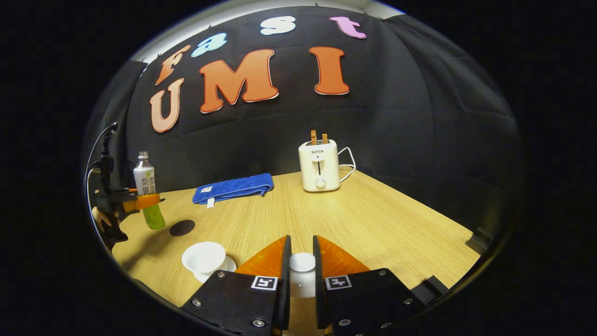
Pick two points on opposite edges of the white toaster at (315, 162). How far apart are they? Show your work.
Actual size ≈ 12.9 cm
Endpoints: (300, 164), (338, 161)
Size in the image = √((338 − 300)² + (164 − 161)²) = 38 px
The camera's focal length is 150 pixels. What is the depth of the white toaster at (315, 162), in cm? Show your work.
Depth = focal length × actual size ÷ size in the image = 150 × 12.9 ÷ 38 = 50.9 cm
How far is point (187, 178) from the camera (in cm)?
70.4
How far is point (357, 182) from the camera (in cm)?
54.9
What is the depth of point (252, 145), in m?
0.704
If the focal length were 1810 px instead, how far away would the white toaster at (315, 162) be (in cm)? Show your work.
Depth = focal length × actual size ÷ size in the image = 1810 × 12.9 ÷ 38 = 614.4 cm
